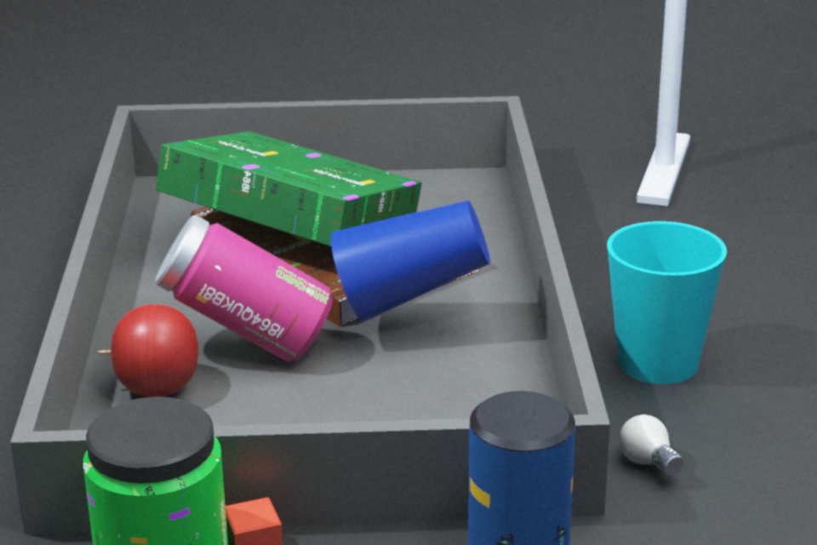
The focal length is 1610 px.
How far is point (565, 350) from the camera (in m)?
1.203
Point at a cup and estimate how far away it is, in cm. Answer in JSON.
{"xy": [407, 256], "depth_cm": 127.2}
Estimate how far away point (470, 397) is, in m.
1.246
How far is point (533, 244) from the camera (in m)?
1.402
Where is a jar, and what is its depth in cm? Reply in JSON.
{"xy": [155, 475], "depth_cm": 97.4}
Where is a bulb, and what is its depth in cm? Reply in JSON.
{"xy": [649, 444], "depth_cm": 114.5}
